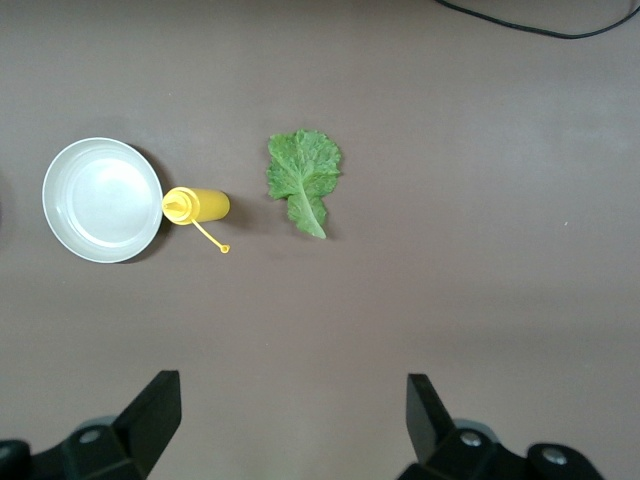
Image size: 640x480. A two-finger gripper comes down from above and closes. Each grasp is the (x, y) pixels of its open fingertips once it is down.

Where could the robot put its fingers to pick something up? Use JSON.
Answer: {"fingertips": [[185, 179], [190, 232]]}

